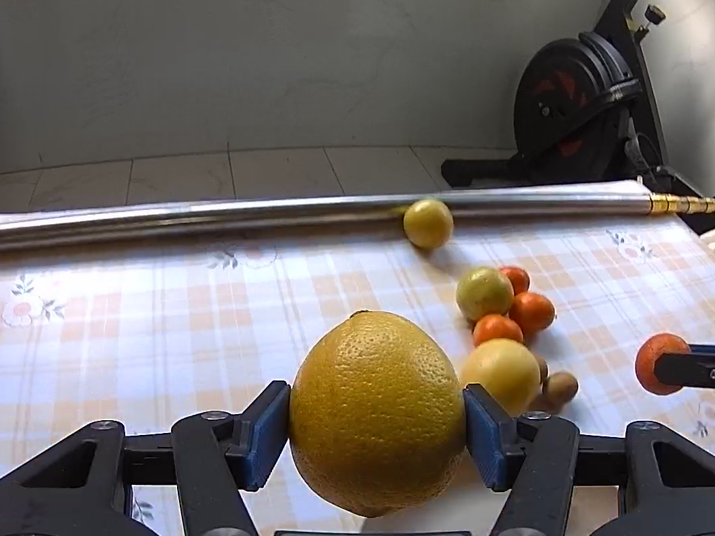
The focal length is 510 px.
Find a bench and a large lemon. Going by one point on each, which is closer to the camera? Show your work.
Bench: pixel (114, 324), depth ≈ 35.2 cm
Large lemon: pixel (376, 411), depth ≈ 11.9 cm
Compare the depths: 11.9 < 35.2
Answer: large lemon
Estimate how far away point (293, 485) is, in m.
0.290
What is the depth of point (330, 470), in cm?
12.0
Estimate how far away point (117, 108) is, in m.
1.242
